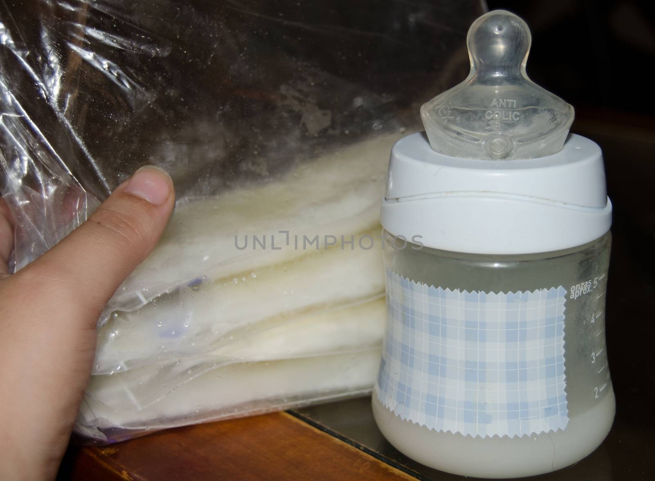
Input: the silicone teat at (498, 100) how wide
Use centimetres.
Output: 4.3 cm
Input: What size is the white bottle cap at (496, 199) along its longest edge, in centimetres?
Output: 6.0 cm
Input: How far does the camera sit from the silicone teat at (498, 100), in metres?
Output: 0.287 m
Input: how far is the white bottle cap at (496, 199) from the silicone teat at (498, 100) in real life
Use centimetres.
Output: 3.8 cm
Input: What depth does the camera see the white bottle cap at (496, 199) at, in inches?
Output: 10.3 in
